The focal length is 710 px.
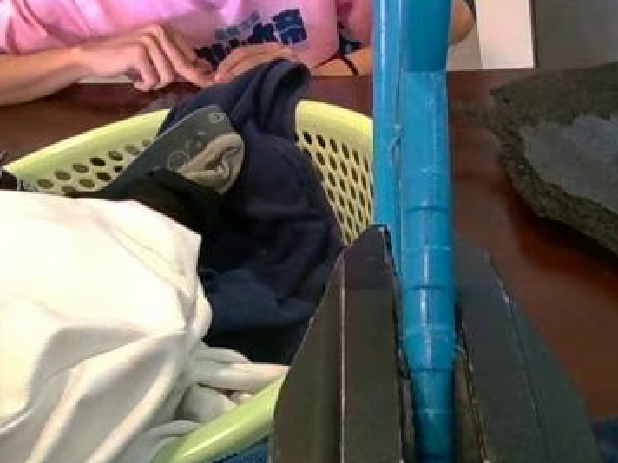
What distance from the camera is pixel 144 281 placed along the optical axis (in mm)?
266

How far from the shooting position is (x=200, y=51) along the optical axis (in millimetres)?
813

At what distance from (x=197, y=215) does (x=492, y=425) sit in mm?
314

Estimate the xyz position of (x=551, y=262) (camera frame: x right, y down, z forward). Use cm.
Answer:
(13.3, 1.7, 37.9)

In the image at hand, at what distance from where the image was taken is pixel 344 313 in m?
0.082

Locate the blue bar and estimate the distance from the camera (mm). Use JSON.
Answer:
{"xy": [415, 94], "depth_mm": 88}

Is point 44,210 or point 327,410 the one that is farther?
point 44,210

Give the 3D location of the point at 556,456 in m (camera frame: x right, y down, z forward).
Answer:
(0.024, 0.021, 0.068)

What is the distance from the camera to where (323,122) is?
0.429m

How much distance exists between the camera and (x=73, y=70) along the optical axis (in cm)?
81.3

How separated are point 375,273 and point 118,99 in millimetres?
748

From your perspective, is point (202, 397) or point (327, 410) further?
point (202, 397)

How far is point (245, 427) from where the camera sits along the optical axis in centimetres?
22.8

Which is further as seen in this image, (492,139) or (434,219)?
(492,139)

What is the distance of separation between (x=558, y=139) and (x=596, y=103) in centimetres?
6.0

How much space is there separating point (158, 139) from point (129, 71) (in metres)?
0.434

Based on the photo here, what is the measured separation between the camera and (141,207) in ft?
1.069

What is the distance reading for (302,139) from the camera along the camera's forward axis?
44.5cm
